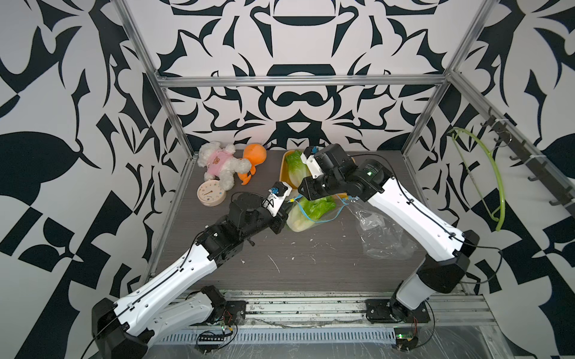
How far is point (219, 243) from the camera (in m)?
0.504
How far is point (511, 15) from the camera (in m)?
0.701
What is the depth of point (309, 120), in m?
1.132
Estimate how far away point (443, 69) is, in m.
0.944
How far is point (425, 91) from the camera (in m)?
1.015
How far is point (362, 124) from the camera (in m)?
1.152
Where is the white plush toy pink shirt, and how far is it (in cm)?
(219, 162), 106.8 cm
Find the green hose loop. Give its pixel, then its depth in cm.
(466, 132), 82.2 cm
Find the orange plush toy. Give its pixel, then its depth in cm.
(256, 153), 111.9 cm
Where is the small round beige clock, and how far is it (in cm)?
(210, 193), 102.0 cm
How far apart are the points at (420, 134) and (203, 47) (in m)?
1.076
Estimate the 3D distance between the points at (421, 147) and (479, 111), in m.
0.385
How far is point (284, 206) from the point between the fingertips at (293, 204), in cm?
6.9
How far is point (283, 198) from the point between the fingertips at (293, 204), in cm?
10.9
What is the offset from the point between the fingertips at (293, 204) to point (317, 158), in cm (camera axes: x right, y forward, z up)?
5.3, -16.6, 12.8
